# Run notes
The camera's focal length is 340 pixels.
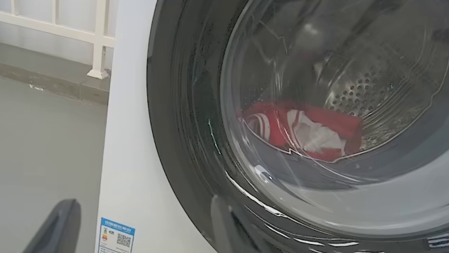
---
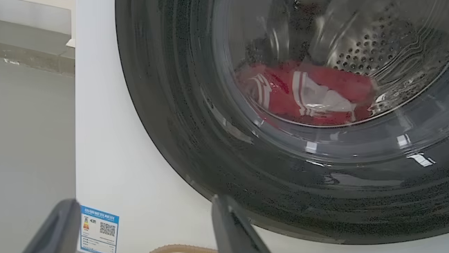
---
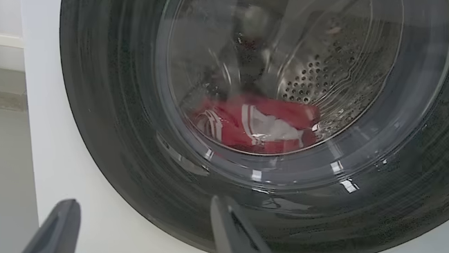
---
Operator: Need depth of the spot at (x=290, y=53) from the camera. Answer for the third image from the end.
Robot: roughly 460 millimeters
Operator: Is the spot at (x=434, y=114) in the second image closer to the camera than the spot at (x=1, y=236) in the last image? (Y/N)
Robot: Y
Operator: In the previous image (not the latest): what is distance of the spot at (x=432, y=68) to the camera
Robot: roughly 401 millimeters
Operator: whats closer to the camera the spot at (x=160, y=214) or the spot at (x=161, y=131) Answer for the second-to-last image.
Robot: the spot at (x=161, y=131)
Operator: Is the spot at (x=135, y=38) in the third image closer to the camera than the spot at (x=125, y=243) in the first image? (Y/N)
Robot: Y
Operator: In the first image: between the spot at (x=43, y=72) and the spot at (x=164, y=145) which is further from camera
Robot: the spot at (x=43, y=72)
